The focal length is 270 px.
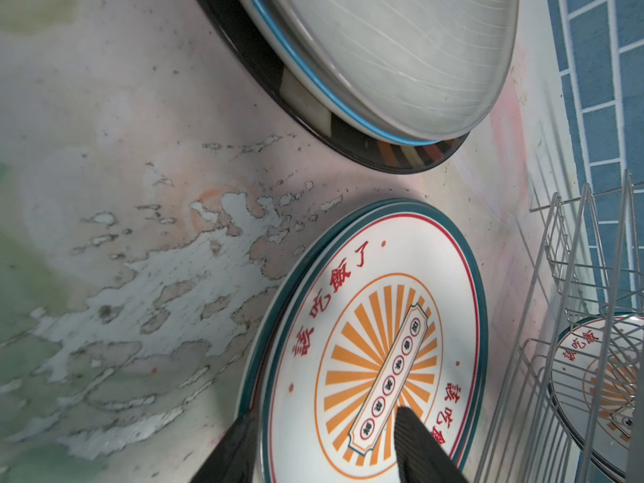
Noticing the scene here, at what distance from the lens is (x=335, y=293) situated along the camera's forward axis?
0.125 m

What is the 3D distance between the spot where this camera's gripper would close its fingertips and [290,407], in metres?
0.025

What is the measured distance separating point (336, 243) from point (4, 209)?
107 mm

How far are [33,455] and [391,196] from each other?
7.51 inches

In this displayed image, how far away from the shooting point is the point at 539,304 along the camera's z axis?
35.0 centimetres

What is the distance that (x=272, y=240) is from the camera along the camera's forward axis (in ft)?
0.419

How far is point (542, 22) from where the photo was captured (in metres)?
0.336

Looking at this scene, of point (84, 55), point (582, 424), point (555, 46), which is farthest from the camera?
point (555, 46)

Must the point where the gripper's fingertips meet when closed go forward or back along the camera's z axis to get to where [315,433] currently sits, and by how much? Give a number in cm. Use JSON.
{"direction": "forward", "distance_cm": 3.0}

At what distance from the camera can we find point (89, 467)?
8.6cm

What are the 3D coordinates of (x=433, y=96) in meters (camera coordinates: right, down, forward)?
(0.054, -0.065, 0.135)

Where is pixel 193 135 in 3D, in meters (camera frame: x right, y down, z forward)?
(-0.050, -0.038, 0.110)

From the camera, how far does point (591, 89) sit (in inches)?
15.70

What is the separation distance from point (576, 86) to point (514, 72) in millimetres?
209

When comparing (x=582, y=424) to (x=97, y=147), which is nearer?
(x=97, y=147)

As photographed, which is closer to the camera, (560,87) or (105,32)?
(105,32)

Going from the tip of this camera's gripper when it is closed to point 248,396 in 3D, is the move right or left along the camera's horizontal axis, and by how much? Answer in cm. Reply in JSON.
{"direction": "left", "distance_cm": 2.8}

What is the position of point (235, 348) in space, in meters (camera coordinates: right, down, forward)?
(-0.038, 0.044, 0.116)

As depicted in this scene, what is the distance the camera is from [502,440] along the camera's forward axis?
0.283m

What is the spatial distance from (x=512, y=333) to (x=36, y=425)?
376 mm

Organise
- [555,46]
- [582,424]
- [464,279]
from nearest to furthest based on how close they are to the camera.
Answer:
[464,279]
[582,424]
[555,46]

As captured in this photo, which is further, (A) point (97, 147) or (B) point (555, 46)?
(B) point (555, 46)

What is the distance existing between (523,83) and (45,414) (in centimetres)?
43.3

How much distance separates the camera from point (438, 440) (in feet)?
0.581

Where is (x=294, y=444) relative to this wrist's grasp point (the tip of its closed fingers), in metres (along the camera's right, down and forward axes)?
(-0.012, 0.023, 0.021)

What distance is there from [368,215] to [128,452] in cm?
13.0

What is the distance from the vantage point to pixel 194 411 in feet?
0.347
